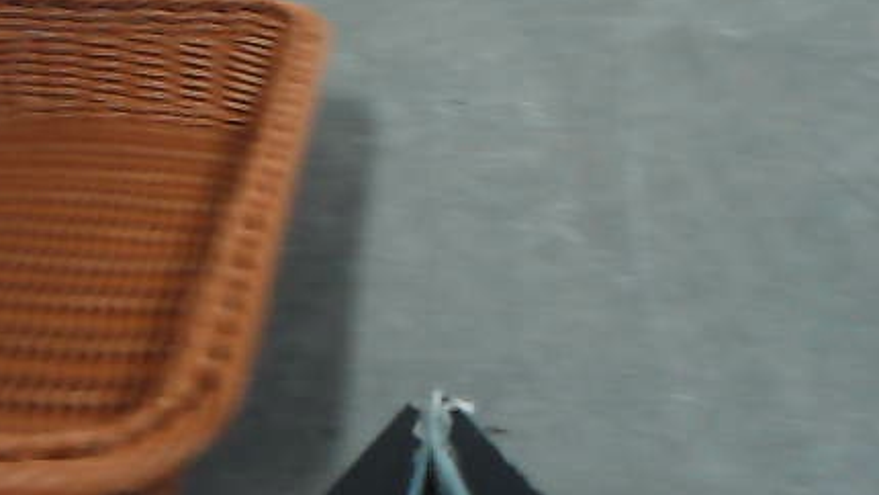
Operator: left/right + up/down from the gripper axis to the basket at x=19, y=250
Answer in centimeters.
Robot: The gripper should go 15.4 cm to the left and 5.1 cm down.
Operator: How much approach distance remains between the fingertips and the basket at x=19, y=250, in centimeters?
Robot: Approximately 20.0 cm.
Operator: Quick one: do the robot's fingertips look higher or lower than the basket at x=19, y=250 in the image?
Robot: In the image, the robot's fingertips appear lower than the basket at x=19, y=250.
